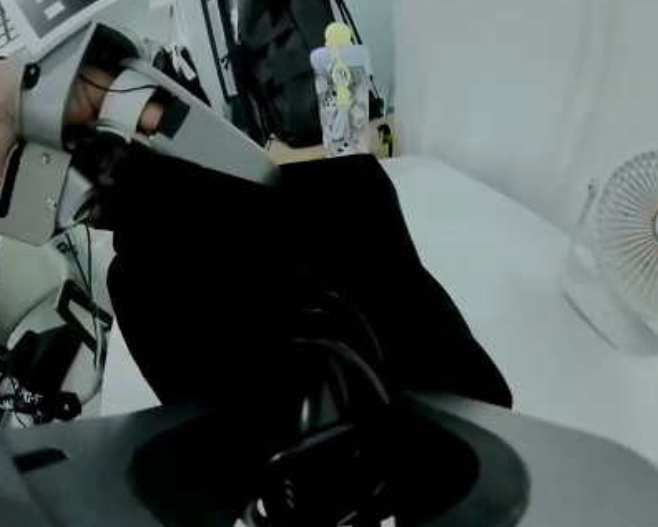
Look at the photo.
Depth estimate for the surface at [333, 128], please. 34.9 centimetres.
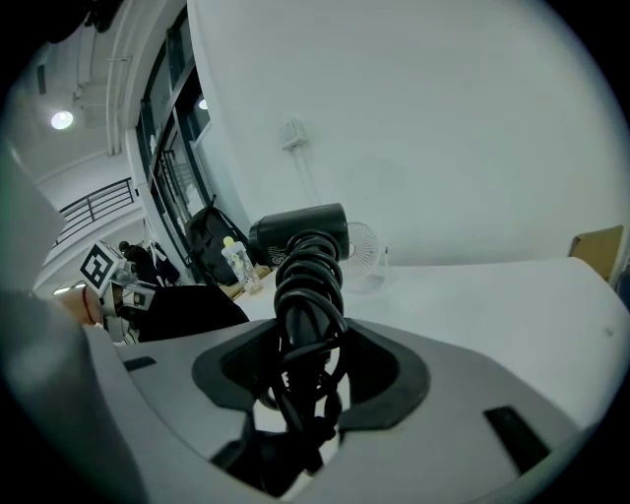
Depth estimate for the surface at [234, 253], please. 48.8 centimetres.
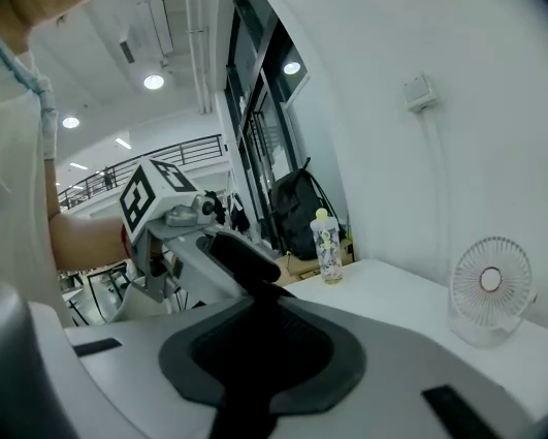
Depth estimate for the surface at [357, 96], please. 42.9 centimetres.
